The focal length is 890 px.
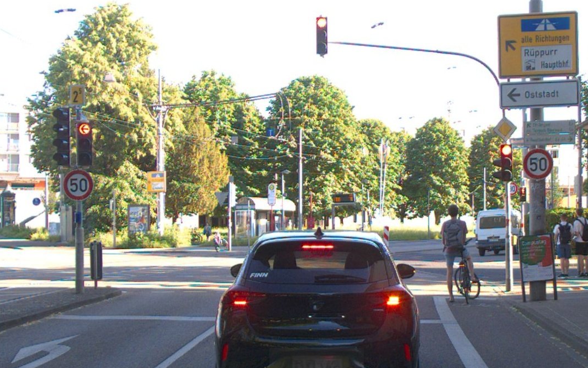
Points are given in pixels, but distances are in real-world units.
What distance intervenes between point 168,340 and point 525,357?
4663 millimetres

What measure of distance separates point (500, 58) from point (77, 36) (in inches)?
1948

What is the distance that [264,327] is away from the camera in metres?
6.93

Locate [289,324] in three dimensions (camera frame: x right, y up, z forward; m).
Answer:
(-0.04, -1.03, 6.87)

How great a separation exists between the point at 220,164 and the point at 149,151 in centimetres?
565

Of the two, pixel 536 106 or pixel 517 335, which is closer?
pixel 517 335

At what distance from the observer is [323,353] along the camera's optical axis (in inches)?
269

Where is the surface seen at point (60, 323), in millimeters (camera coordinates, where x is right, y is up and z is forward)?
(-3490, -1997, 13533)

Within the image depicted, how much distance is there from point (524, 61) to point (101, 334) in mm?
9790

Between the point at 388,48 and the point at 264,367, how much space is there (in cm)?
1472

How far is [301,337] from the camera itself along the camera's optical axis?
685cm

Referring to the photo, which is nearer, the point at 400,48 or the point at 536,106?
the point at 536,106

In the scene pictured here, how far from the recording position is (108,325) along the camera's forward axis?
1315cm

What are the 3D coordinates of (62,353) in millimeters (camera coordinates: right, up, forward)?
(-2675, -1872, 10425)

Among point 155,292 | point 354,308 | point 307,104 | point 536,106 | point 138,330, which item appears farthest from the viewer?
point 307,104

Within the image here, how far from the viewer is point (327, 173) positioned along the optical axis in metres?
76.7

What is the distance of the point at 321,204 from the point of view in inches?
3038

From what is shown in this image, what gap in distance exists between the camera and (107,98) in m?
59.0

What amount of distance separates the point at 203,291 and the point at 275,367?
1307 cm

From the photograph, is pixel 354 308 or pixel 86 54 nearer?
pixel 354 308

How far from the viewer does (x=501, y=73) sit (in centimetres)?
1749

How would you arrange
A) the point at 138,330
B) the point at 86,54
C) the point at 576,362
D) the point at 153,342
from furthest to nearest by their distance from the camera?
the point at 86,54, the point at 138,330, the point at 153,342, the point at 576,362

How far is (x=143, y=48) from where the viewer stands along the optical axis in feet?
198
